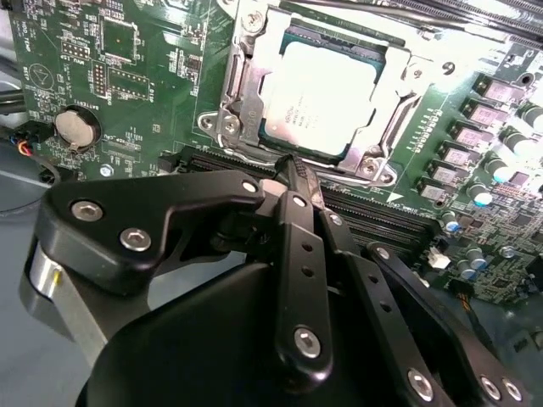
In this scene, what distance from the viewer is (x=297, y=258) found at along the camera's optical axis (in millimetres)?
88

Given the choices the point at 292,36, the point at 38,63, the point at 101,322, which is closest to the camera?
the point at 101,322

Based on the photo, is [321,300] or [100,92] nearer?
[321,300]

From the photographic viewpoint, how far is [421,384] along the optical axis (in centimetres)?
6.6

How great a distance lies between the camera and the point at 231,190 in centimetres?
10.8

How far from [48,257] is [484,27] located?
0.162m

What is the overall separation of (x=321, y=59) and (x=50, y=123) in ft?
0.483

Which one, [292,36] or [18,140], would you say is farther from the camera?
[18,140]

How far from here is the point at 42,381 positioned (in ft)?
0.395

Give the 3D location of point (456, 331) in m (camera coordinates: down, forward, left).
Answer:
(0.037, 0.093, -0.052)

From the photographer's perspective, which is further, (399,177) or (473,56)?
(399,177)

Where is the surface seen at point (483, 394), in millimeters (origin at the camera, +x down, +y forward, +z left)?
(44, 75, -48)

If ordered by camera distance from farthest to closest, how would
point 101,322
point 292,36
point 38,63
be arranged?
point 38,63 > point 292,36 > point 101,322

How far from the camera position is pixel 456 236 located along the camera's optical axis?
184 millimetres

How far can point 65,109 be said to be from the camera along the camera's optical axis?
0.169 meters

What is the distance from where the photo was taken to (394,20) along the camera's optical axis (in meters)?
0.130

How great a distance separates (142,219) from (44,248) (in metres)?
0.021

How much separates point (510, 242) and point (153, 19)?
8.40 inches

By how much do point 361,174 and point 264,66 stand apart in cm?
6.9

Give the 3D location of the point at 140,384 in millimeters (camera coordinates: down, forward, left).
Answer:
(29, 52, 20)

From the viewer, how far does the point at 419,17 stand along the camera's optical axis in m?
0.129

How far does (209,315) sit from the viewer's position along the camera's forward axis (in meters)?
0.070

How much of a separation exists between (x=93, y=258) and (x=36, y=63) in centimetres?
14.5
